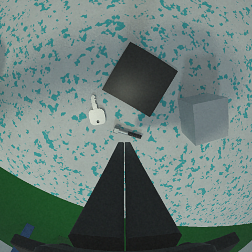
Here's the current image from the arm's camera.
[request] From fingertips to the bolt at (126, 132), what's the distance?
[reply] roughly 43 millimeters
